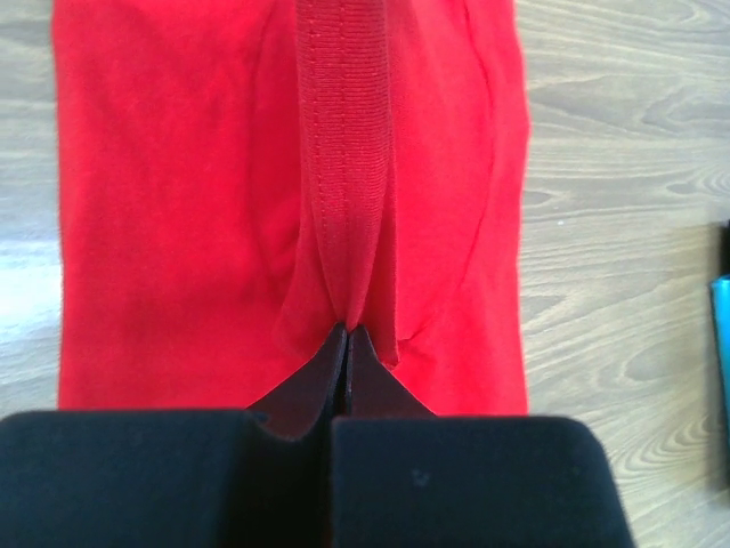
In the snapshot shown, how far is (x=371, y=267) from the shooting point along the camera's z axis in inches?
5.43

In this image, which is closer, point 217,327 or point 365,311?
point 365,311

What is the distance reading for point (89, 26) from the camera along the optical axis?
0.615 ft

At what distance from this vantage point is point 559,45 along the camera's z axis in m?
0.330

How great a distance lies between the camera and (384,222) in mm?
137

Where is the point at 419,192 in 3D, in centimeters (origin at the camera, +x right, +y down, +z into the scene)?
(2.9, -4.9, 25.1)

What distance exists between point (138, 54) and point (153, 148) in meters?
0.042

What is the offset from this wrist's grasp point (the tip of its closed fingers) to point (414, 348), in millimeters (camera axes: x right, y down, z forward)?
(33, 20, 104)

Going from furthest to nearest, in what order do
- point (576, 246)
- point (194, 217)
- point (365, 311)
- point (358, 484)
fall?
point (576, 246), point (194, 217), point (365, 311), point (358, 484)

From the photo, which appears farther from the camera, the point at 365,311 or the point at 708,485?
the point at 708,485

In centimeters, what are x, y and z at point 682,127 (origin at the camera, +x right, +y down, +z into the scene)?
(28.3, -13.7, 39.7)

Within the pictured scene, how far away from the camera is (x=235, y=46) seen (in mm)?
215

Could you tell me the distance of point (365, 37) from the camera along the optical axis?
11.1cm

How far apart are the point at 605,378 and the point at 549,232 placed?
0.120 m

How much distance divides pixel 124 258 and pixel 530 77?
11.25 inches

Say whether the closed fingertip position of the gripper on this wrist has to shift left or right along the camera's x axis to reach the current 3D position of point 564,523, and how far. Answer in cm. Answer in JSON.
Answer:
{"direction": "right", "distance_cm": 1.9}

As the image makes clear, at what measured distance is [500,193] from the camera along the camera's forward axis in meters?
0.288

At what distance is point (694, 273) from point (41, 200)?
475mm

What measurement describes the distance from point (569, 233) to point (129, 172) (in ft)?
0.927

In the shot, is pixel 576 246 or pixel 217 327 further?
pixel 576 246

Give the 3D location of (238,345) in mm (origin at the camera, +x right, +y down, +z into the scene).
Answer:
(-60, 31, 208)

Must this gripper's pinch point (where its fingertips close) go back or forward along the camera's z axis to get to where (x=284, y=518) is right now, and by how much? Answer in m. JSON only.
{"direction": "back", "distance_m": 0.095}

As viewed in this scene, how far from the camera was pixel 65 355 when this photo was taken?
0.593 feet

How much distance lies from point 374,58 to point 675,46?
42.6 centimetres

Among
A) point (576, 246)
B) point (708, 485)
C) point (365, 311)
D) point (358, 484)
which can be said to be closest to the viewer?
point (358, 484)

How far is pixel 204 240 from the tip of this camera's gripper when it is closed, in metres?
0.096

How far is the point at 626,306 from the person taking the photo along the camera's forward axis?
348 millimetres
